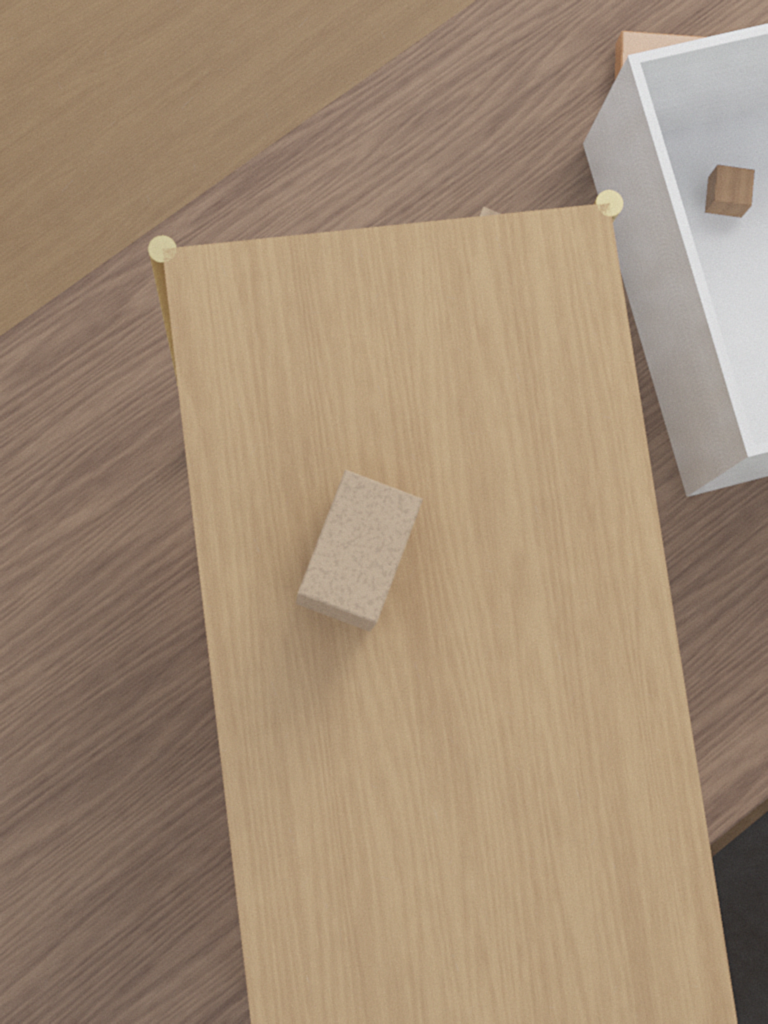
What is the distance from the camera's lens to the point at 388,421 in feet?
2.732

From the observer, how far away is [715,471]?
1.239 meters

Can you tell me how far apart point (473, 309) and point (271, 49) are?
58.51 inches

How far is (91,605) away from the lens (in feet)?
4.200

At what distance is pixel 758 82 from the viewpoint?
1.310 metres

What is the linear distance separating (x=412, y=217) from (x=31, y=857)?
0.577 meters

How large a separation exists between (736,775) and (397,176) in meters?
0.542

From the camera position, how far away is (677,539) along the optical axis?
1321 mm

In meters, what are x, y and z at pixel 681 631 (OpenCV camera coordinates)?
(0.232, 0.093, 1.310)

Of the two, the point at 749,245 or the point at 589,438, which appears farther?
the point at 749,245

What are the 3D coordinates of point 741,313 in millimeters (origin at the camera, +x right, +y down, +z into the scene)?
(287, -159, 1350)

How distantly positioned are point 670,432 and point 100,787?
519 millimetres

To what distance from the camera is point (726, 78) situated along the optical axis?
1.281 metres

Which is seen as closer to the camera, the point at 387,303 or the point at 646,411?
the point at 387,303

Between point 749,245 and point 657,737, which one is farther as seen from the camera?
point 749,245

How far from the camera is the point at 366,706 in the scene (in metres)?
0.810

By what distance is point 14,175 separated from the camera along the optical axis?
7.136ft
